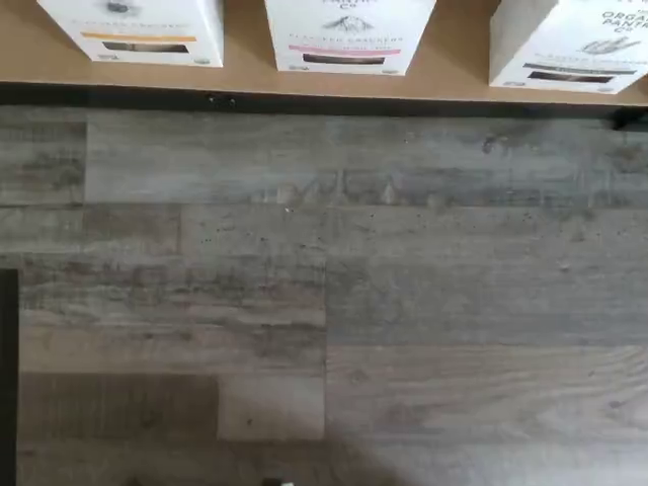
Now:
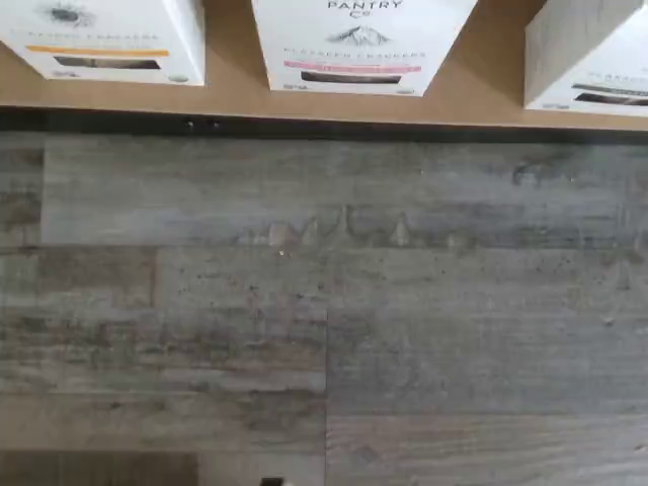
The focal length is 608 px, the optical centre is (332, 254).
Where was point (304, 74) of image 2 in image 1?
[305, 56]
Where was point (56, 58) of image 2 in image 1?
[103, 43]
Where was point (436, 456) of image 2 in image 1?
[418, 379]
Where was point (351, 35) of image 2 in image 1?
[342, 23]
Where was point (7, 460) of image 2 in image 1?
[58, 382]
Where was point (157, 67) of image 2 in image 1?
[186, 51]
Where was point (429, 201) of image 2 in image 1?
[413, 166]
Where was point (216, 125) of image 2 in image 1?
[232, 100]
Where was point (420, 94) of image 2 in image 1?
[402, 74]
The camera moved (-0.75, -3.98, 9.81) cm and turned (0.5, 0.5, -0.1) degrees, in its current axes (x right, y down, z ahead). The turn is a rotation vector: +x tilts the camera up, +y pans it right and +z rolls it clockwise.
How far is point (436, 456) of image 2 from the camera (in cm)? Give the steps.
Same point in image 1: (418, 379)
Lens distortion: small
Corrected for the turn = (418, 379) rotated by (-0.5, -0.5, 0.1) degrees = (413, 385)
Parallax in y = 385 - 456 = -71 px
Pixels from centre = 385 - 254 = 131 px
Depth = (focal length × move down - pixels from centre × move ahead) / parallax = (608 × (-3.98) - 131 × 9.81) / (-71) = (-2419.84 - 1285.11) / (-71) = -3704.95 / (-71) = 52.2 cm
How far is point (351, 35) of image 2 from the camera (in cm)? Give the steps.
Same point in image 1: (342, 23)
Lens distortion: small
Corrected for the turn = (342, 23) rotated by (-0.5, -0.5, 0.1) degrees = (337, 29)
Parallax in x = 337 - 351 = -14 px
Pixels from centre = 337 - 332 = 5 px
Depth = (focal length × move right - pixels from centre × move ahead) / parallax = (608 × (-0.75) - 5 × 9.81) / (-14) = (-456 - 49.05) / (-14) = -505.05 / (-14) = 36.1 cm
